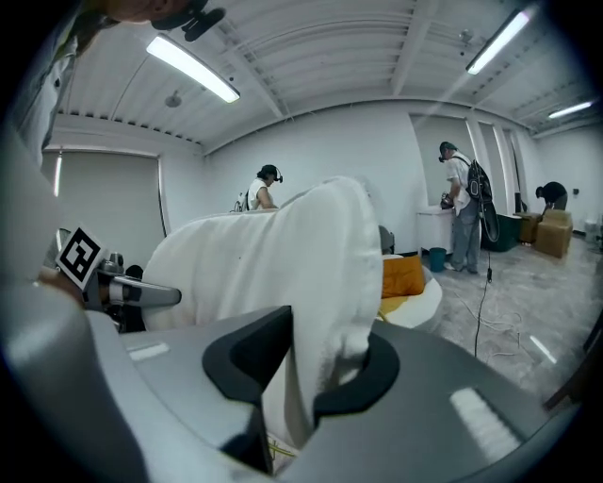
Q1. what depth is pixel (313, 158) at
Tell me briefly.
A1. Estimated at 7.1ft.

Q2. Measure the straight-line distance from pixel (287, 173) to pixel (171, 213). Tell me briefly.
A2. I'd say 7.1ft.

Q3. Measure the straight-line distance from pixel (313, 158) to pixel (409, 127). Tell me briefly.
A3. Close to 5.6ft.

